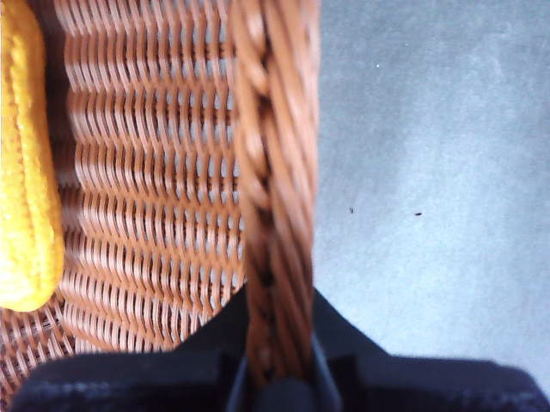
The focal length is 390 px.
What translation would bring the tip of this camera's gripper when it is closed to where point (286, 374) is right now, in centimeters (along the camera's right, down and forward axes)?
(0.1, 1.1, -5.0)

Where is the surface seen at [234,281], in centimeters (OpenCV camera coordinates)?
(-2.2, 3.5, 17.6)

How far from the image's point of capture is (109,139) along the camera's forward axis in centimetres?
19.3

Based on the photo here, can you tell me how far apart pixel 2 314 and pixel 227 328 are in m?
0.208

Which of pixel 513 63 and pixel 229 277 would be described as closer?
pixel 229 277

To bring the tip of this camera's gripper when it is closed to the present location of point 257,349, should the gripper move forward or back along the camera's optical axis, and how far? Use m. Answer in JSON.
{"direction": "back", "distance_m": 0.049}

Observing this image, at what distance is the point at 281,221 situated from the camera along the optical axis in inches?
3.08

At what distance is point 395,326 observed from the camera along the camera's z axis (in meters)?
0.323

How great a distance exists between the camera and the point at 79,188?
20.3cm

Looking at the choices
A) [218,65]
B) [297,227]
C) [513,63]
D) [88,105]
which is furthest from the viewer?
[513,63]

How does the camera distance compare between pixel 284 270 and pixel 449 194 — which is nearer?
pixel 284 270

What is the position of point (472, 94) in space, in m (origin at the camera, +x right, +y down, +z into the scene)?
(0.146, -0.085, 0.299)

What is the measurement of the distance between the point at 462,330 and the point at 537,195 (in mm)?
125

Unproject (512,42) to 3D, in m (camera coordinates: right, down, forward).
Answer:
(0.175, -0.123, 0.294)

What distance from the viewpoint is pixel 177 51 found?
173 millimetres

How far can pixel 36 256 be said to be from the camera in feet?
0.647

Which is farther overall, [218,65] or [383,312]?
[383,312]

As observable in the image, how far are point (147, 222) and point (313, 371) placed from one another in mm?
136

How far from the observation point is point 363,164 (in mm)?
305

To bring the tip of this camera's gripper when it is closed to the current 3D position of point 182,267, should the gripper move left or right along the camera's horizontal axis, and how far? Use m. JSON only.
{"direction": "left", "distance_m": 0.048}

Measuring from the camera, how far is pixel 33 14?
19.1cm

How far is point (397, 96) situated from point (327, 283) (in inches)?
6.21

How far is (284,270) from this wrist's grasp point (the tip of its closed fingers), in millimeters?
55

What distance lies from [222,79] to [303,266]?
0.375 feet

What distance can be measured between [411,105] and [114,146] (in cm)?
21.7

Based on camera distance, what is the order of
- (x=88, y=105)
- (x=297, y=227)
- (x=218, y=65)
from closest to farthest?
(x=297, y=227)
(x=218, y=65)
(x=88, y=105)

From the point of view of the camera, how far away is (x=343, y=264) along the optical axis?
0.316m
